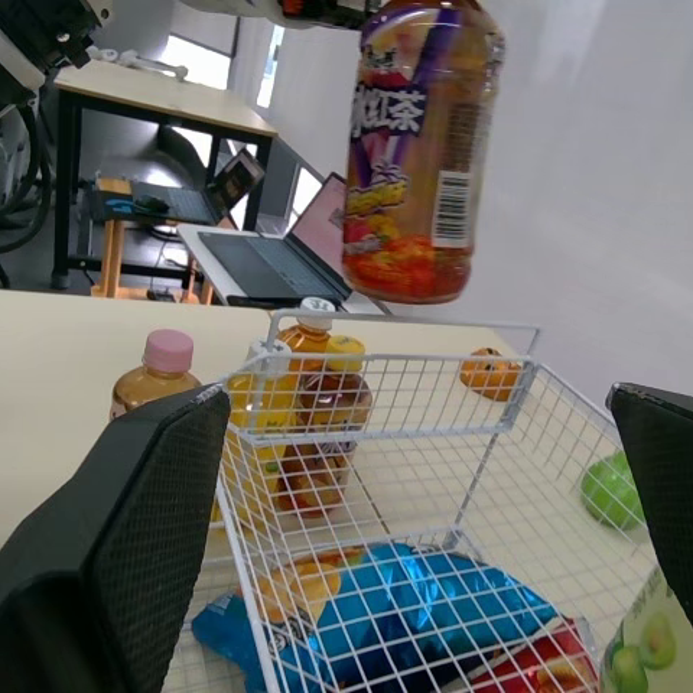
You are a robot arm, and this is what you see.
How wide does the hand have to open to take the pink cap at (168, 352)? Measure in cm. Round it. Don't use digits. Answer: Three centimetres.
Which of the laptop at (293, 267) and the pink cap at (168, 352) is the camera farther from? Answer: The laptop.
